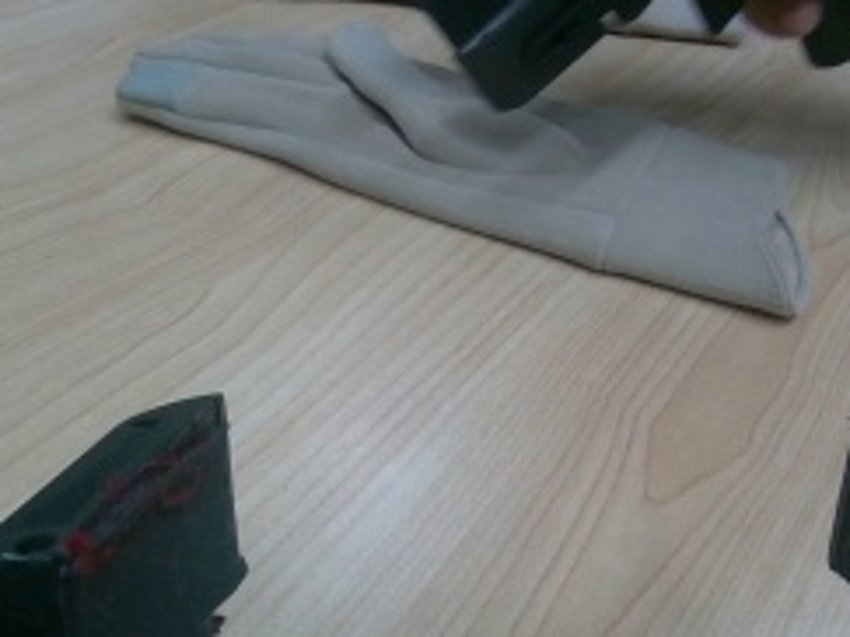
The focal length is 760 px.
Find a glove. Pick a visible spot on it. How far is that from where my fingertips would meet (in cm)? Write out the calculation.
Where the fingertips would meet: at (530, 467), depth ≈ 11.4 cm
Glove: at (603, 187), depth ≈ 24.5 cm
Forward = object depth - fingertip depth = 24.5 - 11.4 = 13.1 cm
Right of the fingertips ≈ 3.5 cm
Down from the fingertips ≈ -8.2 cm
Straight-line distance = √(forward² + right² + down²) = √(13.1² + 3.5² + (-8.2)²) = 15.8 cm
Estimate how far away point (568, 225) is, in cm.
23.2
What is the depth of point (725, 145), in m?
0.27
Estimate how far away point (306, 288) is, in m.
0.21
